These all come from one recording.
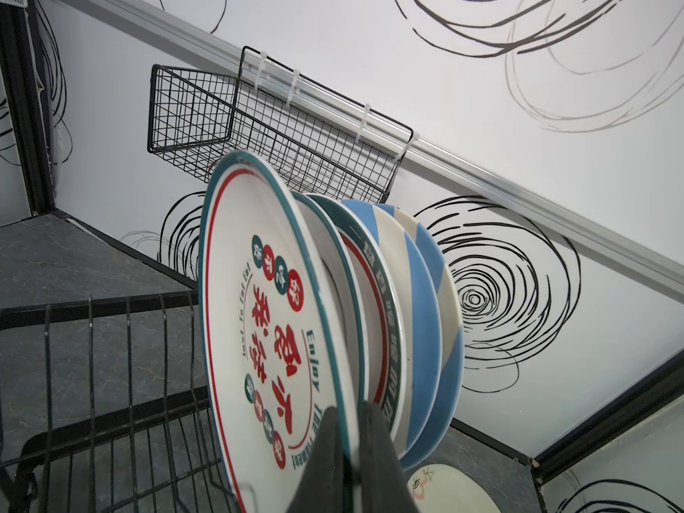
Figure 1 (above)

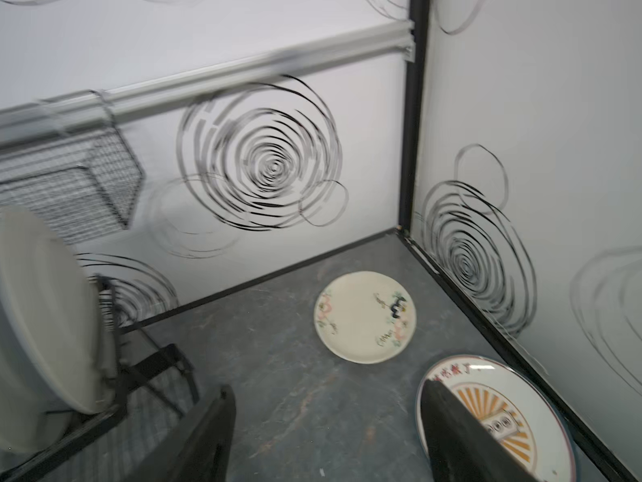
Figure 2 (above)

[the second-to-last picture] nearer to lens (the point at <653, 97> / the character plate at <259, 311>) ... character plate at <259, 311>
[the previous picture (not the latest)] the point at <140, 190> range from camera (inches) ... 23.8
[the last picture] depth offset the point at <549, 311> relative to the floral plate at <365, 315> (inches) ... -5.4
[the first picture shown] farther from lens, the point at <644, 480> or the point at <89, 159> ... point at <89, 159>
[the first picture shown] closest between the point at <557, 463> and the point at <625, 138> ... point at <625, 138>
